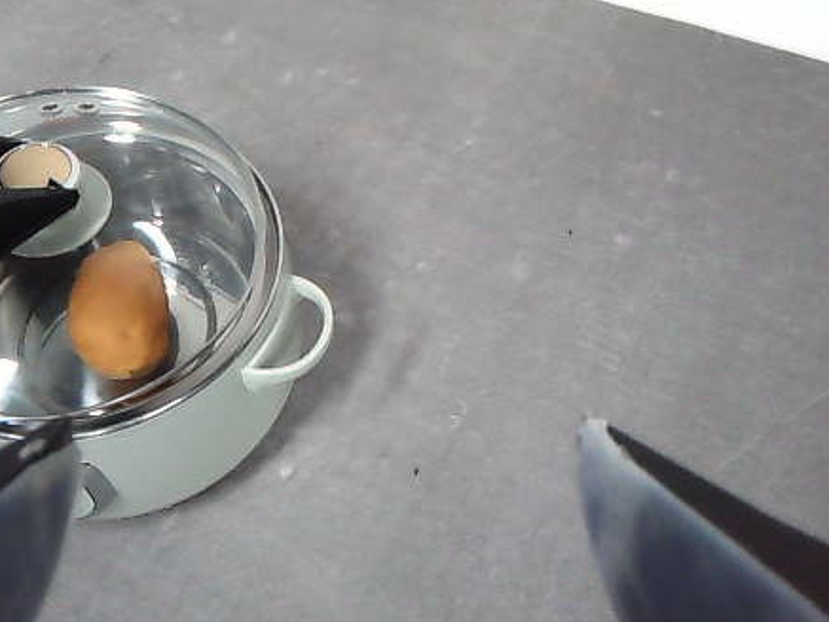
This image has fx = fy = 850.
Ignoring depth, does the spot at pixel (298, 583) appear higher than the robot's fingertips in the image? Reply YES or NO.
NO

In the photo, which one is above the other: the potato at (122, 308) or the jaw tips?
the potato at (122, 308)

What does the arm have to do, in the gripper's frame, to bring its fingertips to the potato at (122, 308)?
left 12.5 centimeters, down 13.6 centimeters and forward 36.1 centimeters

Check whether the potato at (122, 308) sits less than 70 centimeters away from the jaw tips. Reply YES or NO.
YES

